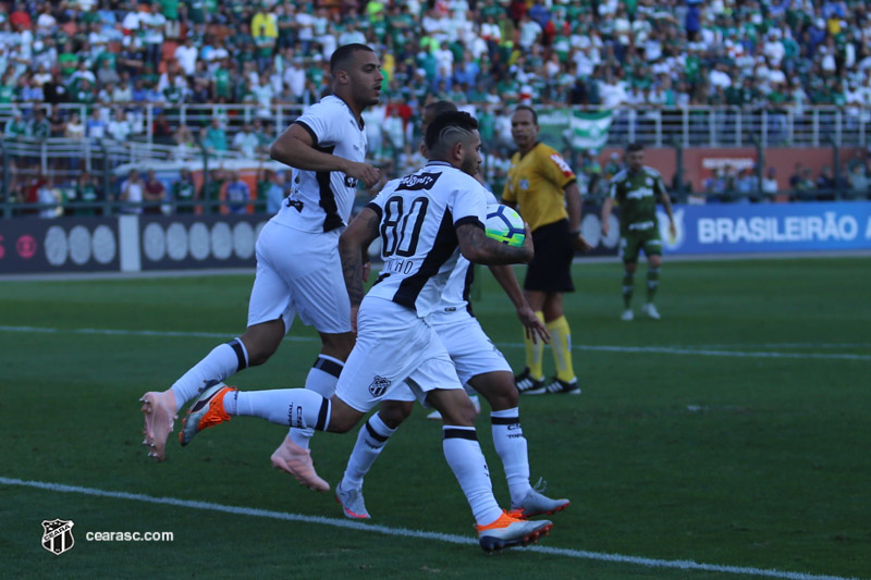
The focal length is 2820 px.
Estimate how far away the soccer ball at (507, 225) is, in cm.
1225.0
